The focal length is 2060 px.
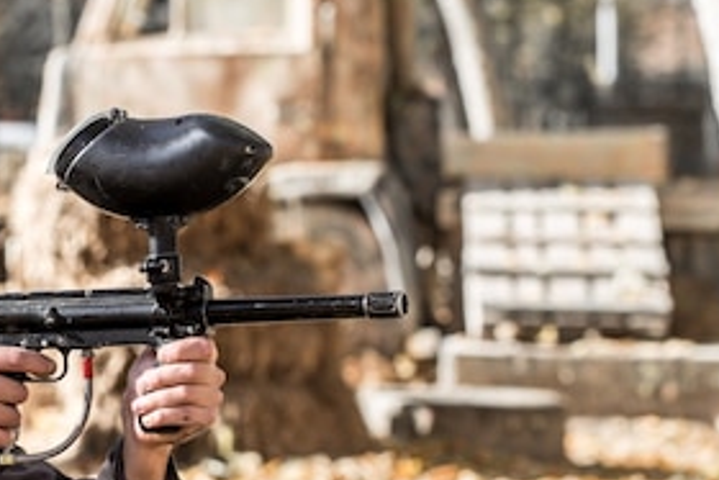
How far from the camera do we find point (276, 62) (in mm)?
13157

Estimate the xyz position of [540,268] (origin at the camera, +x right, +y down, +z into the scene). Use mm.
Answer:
(1013, 160, 11710)

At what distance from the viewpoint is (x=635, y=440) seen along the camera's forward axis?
1057 centimetres

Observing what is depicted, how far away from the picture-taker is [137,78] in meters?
13.1

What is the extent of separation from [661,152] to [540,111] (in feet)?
81.0

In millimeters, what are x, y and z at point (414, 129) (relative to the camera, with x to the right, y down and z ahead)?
(361, -726, 13695)

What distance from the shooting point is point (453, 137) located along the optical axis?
14.3m

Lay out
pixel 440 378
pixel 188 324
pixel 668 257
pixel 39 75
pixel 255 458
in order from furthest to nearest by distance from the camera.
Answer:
pixel 39 75 > pixel 668 257 > pixel 440 378 > pixel 255 458 > pixel 188 324

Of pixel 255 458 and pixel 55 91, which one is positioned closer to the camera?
pixel 255 458

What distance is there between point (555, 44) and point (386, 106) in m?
25.4

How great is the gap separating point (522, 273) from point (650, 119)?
2262cm

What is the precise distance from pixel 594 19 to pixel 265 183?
105 ft

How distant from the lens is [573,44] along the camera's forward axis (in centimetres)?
3917

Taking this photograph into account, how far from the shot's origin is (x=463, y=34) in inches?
833

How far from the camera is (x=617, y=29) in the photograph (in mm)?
40011

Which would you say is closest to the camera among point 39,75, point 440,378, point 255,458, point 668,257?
point 255,458

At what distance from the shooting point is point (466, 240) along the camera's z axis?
1259 cm

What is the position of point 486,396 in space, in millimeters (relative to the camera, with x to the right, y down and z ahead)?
(596, 737, 9757)

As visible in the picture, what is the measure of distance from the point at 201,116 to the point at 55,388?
675 cm

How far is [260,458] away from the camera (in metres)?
8.89

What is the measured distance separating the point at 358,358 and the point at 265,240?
338 centimetres

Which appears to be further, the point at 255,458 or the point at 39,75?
the point at 39,75

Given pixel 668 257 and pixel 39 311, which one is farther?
pixel 668 257
